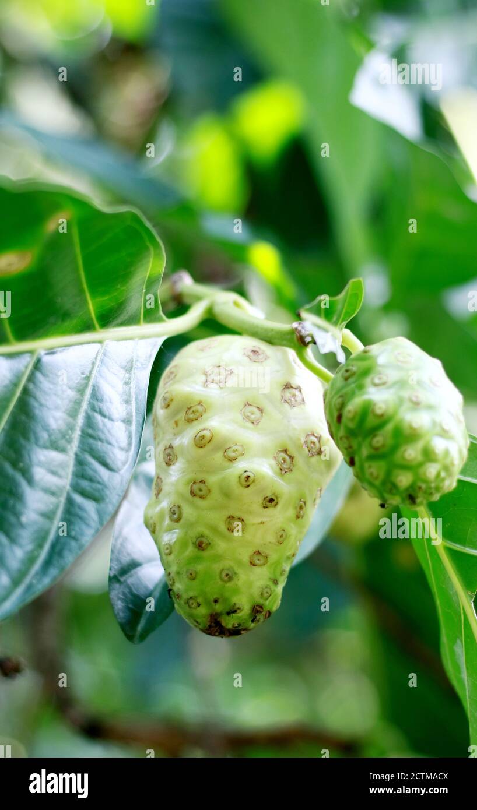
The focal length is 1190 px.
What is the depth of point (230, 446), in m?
0.346
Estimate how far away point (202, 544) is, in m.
0.342
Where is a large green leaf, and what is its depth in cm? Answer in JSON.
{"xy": [137, 559], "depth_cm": 38.6}
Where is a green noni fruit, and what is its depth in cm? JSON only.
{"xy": [234, 476], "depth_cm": 34.3}
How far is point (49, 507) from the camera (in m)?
0.340
